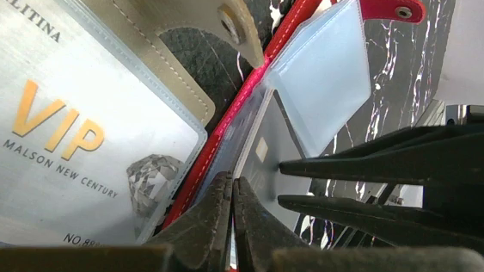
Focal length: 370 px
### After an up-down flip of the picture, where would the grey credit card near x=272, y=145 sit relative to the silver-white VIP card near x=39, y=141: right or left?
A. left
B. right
B.

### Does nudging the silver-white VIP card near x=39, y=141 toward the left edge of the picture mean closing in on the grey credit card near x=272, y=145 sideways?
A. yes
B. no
B.

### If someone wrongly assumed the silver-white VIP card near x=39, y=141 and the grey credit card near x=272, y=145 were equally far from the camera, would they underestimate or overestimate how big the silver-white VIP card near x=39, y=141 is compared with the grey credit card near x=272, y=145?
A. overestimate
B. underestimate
A.

